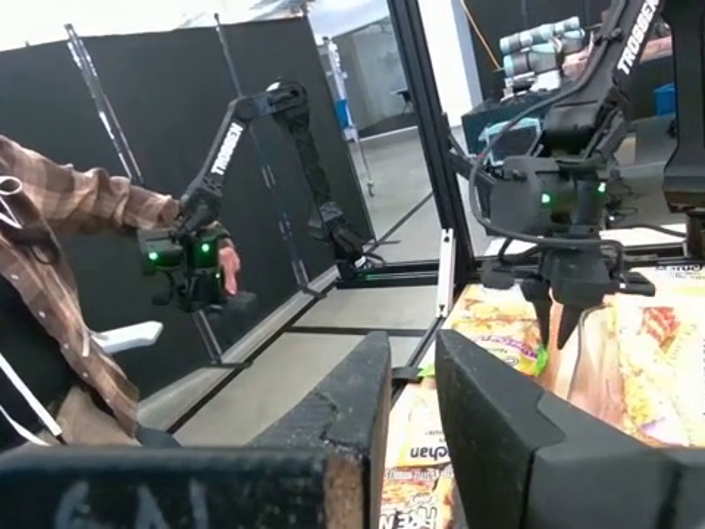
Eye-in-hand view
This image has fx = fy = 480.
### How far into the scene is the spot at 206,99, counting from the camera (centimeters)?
approx. 253.3 cm

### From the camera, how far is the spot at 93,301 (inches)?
approx. 82.5 in

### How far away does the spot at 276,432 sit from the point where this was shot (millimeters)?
approx. 62 mm

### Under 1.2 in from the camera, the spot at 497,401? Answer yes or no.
no

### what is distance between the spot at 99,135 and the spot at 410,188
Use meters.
approx. 3.099 m

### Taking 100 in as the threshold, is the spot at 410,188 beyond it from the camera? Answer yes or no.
yes

